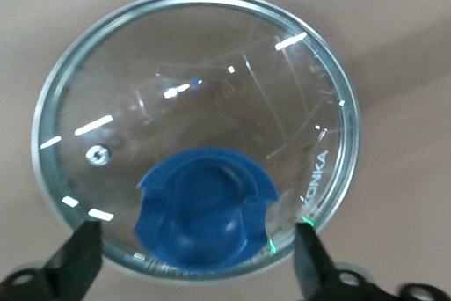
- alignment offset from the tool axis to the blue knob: 3 millimetres right, 26 millimetres up
